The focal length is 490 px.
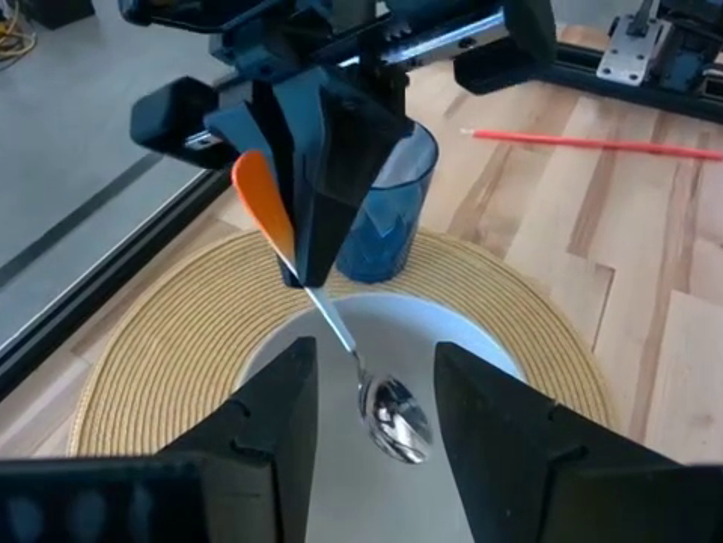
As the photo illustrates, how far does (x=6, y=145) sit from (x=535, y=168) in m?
2.325

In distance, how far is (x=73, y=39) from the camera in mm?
2627

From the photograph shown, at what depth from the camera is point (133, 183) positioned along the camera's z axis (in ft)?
6.134

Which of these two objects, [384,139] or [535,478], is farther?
[384,139]

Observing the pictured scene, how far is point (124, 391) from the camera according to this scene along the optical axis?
13.54 inches

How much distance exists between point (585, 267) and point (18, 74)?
294.3 centimetres

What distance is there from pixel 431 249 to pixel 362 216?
0.378 ft

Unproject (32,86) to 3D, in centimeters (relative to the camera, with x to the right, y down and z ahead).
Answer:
(-163.2, -91.6, 232.2)

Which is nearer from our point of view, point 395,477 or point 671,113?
point 395,477

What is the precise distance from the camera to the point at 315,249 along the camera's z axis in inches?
7.50

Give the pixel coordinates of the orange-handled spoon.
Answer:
[335,320]

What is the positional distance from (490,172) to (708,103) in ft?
0.902

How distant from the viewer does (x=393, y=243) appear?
0.373m

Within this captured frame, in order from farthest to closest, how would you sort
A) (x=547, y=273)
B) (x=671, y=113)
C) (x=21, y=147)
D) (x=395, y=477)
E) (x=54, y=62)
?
(x=54, y=62) > (x=21, y=147) > (x=671, y=113) > (x=547, y=273) > (x=395, y=477)

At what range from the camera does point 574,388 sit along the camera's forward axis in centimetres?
35.2

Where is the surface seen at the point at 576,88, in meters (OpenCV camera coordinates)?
(0.264, -0.226, 0.615)

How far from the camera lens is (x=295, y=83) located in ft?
0.575

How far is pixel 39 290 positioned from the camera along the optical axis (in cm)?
152.3
